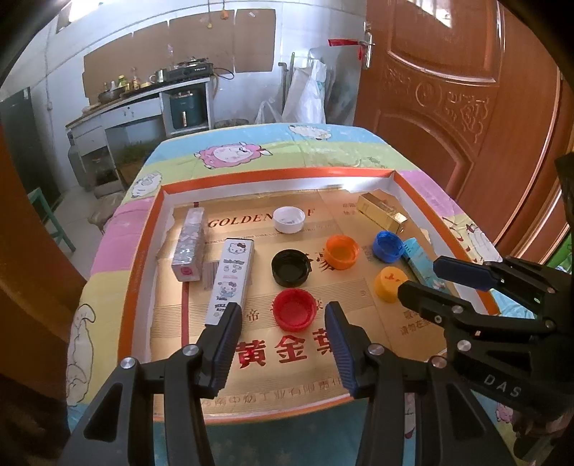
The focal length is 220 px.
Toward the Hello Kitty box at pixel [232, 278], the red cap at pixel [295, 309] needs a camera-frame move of 46 mm to the left, 22 mm up and 4 mm forward.
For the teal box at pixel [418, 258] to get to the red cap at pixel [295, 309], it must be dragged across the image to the left.
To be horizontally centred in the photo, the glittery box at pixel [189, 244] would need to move right.
